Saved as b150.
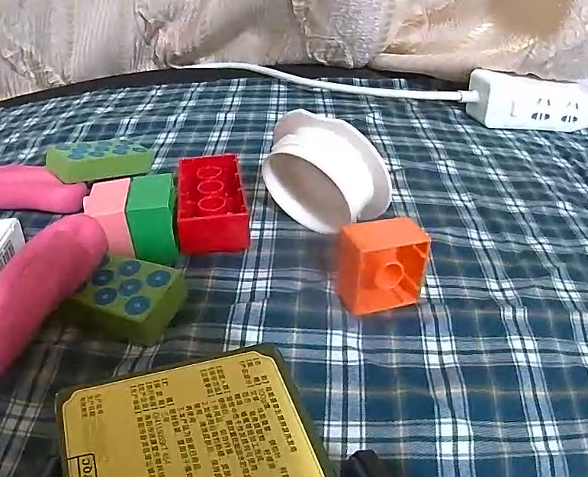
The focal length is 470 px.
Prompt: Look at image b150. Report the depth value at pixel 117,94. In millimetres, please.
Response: 425 mm

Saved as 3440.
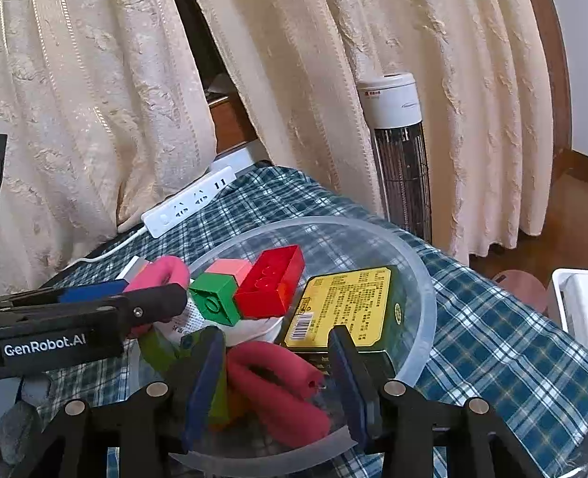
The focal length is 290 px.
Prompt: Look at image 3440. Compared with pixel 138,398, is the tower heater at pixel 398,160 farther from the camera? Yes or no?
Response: yes

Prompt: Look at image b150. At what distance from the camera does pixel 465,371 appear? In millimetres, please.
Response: 165 mm

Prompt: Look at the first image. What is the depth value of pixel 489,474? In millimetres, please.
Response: 130 mm

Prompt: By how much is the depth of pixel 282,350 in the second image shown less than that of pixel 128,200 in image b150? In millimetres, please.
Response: 51 mm

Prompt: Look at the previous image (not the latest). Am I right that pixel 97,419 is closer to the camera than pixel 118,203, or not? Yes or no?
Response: yes

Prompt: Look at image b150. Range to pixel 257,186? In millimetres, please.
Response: 269 mm

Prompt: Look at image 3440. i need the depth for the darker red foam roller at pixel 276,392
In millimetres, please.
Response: 133 mm

